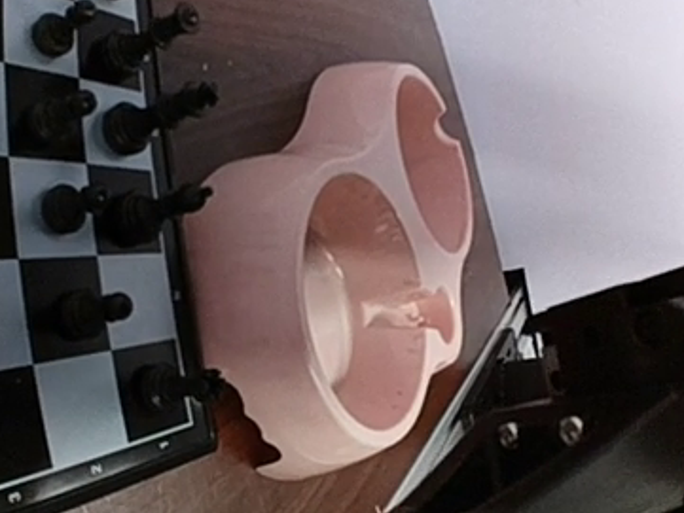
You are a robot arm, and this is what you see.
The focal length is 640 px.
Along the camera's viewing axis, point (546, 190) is 74.1 cm out.
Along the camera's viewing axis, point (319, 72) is 40.2 cm out.
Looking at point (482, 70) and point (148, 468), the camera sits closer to point (148, 468).
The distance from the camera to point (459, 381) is 52.6 cm.
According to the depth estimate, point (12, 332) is 16.6 cm from the camera.
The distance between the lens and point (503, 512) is 10.1 cm.
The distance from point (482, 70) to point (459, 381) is 39.8 cm.
